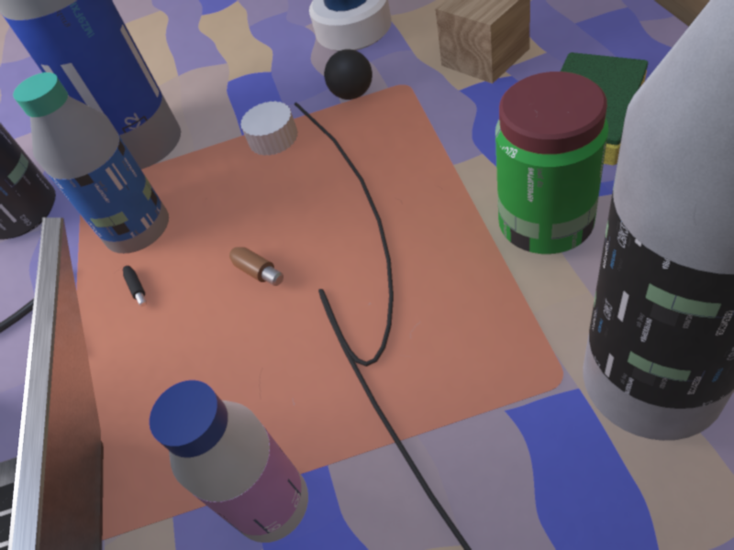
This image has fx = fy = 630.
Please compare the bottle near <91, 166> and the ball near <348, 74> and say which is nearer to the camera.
The bottle.
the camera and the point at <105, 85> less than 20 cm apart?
No.
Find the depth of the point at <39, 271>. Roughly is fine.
Around 25 cm.
